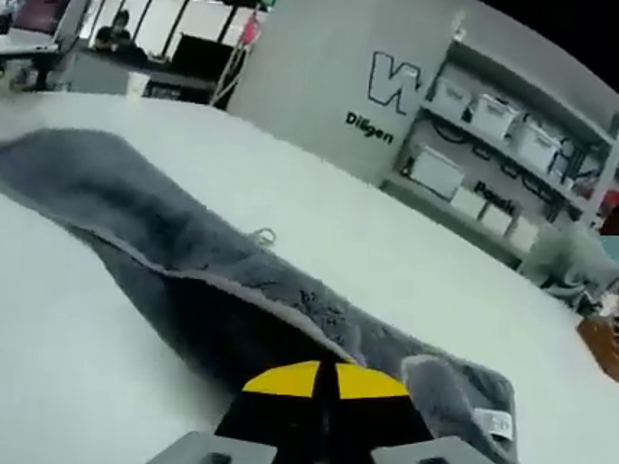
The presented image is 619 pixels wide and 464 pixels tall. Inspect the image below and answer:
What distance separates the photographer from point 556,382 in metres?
0.333

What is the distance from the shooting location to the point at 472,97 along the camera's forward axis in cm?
181.0

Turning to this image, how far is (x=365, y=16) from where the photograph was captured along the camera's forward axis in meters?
2.265

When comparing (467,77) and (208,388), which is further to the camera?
(467,77)

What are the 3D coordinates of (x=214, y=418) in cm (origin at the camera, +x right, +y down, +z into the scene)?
(-5.8, 11.3, 15.4)

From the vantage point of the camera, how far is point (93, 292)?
0.618ft

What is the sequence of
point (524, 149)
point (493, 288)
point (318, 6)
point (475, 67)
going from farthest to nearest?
point (318, 6)
point (475, 67)
point (524, 149)
point (493, 288)

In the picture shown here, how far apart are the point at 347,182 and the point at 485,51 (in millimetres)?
1657

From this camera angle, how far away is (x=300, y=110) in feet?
8.902

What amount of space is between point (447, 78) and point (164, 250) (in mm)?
2671

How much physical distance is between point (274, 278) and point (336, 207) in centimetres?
35.7

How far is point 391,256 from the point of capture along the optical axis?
51.6cm

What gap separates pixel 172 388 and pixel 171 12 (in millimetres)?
5252

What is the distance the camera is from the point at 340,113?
261.1cm

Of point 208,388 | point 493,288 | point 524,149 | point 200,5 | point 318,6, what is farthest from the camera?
point 200,5

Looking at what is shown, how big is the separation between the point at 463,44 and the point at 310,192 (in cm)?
184.7

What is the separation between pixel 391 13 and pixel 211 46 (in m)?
2.253

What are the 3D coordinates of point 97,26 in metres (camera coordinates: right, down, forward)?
(-4.361, -4.121, 4.017)

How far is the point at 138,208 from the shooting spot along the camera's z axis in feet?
0.956

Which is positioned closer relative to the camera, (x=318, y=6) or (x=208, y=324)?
(x=208, y=324)

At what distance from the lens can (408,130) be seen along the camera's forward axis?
2397 millimetres

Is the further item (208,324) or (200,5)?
(200,5)

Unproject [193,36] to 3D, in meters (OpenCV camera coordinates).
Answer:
(-1.569, -2.581, 3.250)
